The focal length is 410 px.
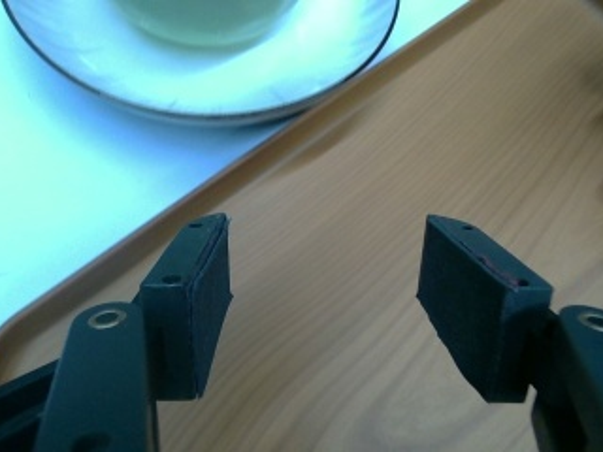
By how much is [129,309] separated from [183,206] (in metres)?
0.148

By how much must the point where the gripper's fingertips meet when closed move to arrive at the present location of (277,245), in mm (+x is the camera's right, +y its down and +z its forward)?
(-19, 4, 108)

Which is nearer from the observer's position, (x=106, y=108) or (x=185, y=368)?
(x=185, y=368)

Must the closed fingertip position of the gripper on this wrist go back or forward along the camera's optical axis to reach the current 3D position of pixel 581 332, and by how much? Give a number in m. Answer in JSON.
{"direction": "back", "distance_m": 0.045}

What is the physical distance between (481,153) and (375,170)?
7.1 cm

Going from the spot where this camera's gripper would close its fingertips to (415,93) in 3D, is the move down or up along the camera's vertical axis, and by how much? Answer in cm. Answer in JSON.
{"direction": "up", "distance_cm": 9.4}

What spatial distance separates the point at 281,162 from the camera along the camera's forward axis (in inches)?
9.40

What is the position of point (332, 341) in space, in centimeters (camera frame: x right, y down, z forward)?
(1.6, 5.9, 20.8)

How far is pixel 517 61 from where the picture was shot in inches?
11.53

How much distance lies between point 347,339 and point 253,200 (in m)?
0.090

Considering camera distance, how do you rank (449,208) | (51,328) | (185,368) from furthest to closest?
(449,208), (51,328), (185,368)

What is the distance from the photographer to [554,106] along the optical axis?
0.927 feet

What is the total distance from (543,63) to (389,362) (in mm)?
242

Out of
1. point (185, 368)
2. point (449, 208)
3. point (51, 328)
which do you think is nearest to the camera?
point (185, 368)

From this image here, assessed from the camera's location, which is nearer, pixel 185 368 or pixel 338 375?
pixel 185 368

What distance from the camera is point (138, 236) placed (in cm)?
19.5

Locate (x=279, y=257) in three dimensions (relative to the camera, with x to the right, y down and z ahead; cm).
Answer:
(-1.2, 1.7, 21.9)

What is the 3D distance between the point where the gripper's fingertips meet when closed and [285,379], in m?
0.110

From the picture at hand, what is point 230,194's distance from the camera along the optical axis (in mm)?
226

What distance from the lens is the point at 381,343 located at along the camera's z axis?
212 millimetres

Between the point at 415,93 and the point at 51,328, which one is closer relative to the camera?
the point at 51,328

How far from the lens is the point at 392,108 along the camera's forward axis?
0.866 ft

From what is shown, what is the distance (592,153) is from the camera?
272mm

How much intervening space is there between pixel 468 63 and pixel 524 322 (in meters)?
0.259

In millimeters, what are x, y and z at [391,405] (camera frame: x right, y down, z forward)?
(44, 89, 202)

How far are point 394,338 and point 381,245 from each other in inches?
1.97

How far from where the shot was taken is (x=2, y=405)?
0.062m
